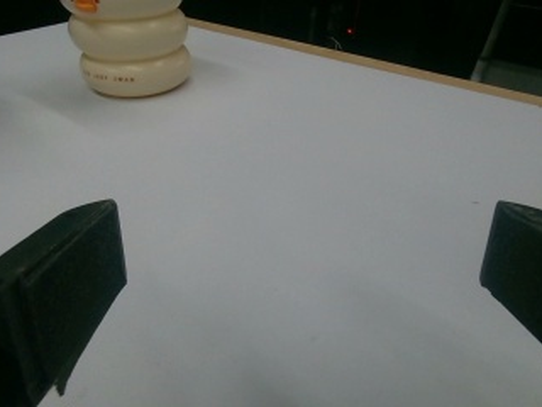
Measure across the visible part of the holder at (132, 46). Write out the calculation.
True span ≈ 9.3 cm
Edge pixels: (78, 49), (187, 49)
Span in the image = 187 - 78 = 109 px
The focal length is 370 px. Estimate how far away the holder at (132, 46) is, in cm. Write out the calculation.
Depth = focal length * true span / span in the image = 370 * 9.3 / 109 = 31.6 cm
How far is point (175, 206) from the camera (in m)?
0.215
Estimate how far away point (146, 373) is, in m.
0.138
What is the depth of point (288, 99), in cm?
33.8
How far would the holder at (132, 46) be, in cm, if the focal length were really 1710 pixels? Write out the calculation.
Depth = focal length * true span / span in the image = 1710 * 9.3 / 109 = 145.9 cm
